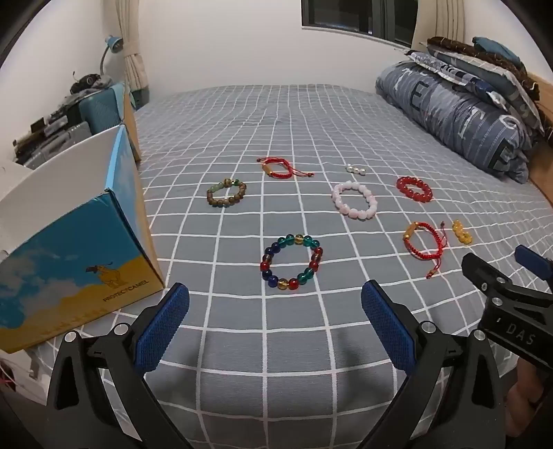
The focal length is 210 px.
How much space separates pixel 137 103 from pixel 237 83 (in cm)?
65.3

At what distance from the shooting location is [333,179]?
1.067 ft

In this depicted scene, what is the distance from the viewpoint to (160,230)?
0.800 ft

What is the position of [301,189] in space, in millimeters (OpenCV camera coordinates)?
(38, -54, 301)

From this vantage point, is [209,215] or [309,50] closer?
[209,215]

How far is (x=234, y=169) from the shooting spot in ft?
1.156

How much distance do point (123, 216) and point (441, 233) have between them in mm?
360

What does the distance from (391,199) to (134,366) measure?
341mm

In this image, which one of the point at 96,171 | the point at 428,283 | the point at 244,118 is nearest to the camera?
the point at 428,283

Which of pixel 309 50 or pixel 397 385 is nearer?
pixel 397 385

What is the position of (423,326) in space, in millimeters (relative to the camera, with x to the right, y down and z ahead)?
(59, 40, 62)

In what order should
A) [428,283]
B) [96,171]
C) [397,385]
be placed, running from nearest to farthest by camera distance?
[397,385], [428,283], [96,171]

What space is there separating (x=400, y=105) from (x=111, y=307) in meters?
1.286

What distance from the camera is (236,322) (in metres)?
0.162

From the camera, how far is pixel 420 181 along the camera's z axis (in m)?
0.327

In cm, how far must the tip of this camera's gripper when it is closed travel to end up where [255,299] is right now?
6.1

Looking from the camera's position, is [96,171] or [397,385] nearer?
[397,385]

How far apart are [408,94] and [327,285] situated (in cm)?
103.8

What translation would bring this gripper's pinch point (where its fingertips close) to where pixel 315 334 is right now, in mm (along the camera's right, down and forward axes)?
(32, 49, 18)

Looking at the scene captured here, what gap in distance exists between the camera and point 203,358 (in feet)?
0.440

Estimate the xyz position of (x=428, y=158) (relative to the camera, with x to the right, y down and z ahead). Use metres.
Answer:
(0.419, -0.189, 0.449)

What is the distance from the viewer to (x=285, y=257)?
8.55 inches

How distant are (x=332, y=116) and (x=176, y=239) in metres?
0.729

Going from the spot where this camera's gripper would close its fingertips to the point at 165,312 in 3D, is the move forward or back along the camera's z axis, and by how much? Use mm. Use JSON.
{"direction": "back", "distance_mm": 50}

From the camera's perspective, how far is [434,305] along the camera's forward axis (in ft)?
0.505

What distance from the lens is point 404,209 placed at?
270 mm

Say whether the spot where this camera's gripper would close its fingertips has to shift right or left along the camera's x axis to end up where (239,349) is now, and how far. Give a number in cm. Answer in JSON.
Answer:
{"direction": "left", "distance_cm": 2.7}
